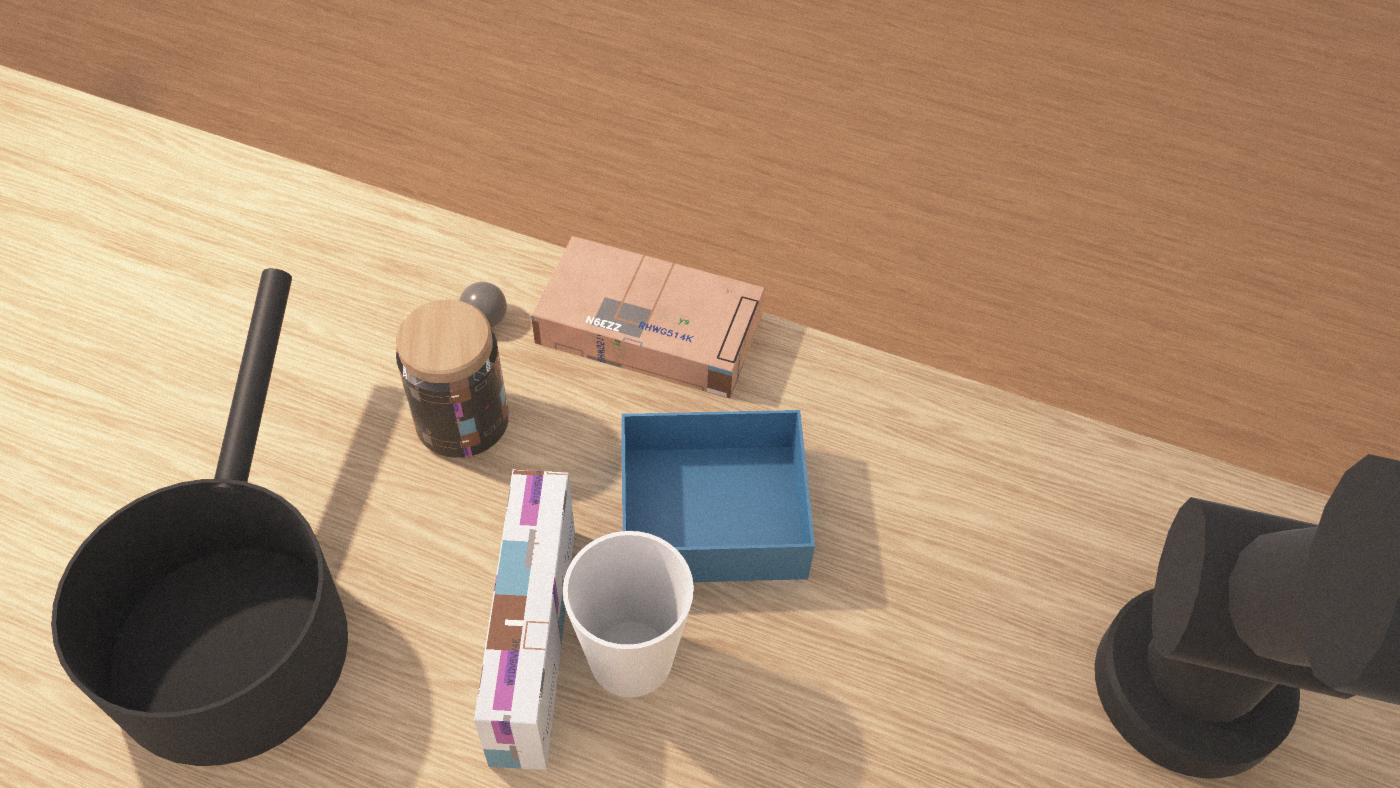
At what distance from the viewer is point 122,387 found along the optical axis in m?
1.03

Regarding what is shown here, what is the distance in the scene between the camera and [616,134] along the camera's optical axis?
218.3 centimetres

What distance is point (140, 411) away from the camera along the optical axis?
3.351 feet

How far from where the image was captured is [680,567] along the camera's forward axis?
0.84 metres

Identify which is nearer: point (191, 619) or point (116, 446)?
point (191, 619)

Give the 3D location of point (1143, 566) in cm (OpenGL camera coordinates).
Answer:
(33.4, -13.0, -96.5)

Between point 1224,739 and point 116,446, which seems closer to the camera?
point 1224,739

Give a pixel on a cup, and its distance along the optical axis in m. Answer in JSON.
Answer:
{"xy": [628, 609], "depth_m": 0.911}

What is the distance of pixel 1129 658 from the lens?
88.5 centimetres

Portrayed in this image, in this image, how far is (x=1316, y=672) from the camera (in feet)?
1.81

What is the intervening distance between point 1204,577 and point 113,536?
0.70 m

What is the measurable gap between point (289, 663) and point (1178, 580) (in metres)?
0.56

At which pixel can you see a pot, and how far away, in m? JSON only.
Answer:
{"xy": [207, 597], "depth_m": 0.926}

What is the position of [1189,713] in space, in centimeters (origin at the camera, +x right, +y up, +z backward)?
(32.8, -21.4, -86.0)

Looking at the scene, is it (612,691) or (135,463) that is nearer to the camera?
(612,691)

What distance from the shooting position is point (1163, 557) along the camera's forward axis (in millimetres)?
838

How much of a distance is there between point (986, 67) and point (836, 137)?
338 mm

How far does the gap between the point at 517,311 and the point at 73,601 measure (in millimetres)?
411

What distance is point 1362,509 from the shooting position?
54.2cm
